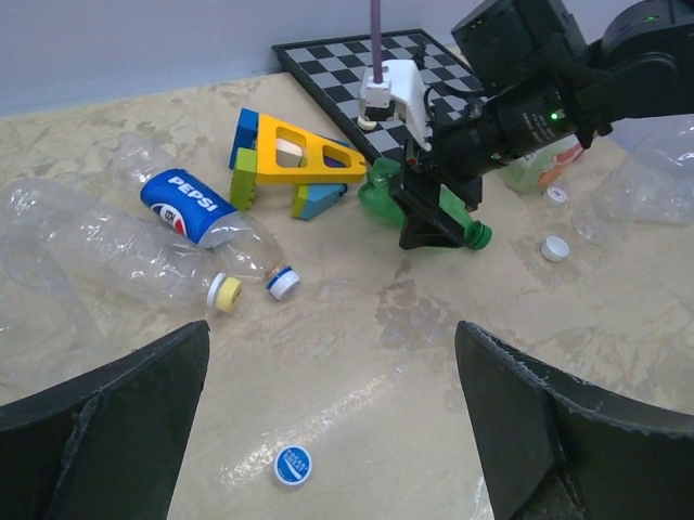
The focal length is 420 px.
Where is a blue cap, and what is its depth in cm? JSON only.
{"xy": [293, 463], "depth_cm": 31.8}
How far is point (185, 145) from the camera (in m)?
0.50
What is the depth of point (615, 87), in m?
0.28
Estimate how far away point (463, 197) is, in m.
0.40
